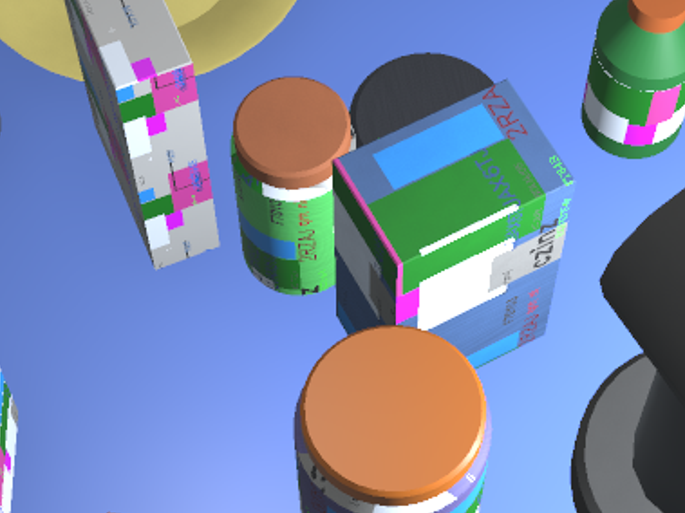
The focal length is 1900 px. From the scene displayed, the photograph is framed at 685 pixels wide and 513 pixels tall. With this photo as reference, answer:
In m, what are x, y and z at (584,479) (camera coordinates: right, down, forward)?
(0.117, 0.107, 0.914)

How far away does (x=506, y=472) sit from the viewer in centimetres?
95.2

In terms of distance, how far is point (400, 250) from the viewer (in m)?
0.824

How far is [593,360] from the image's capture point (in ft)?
3.211

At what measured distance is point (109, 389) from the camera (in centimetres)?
97.4

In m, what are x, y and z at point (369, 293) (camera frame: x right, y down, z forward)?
(0.013, 0.017, 0.894)

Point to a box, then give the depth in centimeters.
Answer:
(138, 83), 84.7 centimeters

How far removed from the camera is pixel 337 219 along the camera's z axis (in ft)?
2.915

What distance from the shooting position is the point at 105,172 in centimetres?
103.2

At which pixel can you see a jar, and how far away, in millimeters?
(290, 181), 887 millimeters

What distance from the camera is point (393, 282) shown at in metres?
0.841

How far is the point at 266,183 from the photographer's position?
35.19 inches
